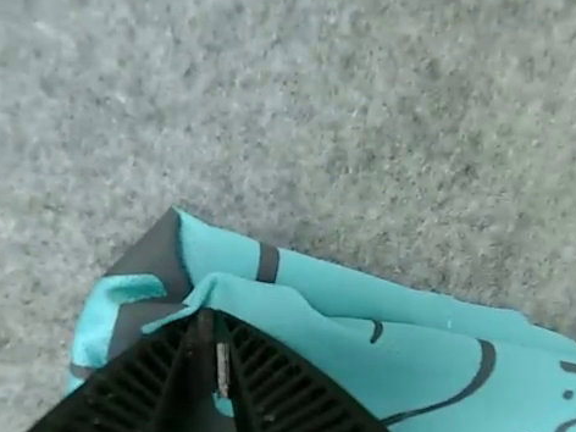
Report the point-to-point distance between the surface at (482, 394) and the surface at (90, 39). 0.117 m.
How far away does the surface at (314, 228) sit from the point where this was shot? 0.132 m.
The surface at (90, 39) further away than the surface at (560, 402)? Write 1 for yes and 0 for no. 0
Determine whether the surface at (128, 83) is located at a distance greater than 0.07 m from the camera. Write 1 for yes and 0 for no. 1
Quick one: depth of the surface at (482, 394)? 0.132 m.
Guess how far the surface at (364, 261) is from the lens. 0.137 m.
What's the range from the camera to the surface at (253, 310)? 0.121 m.
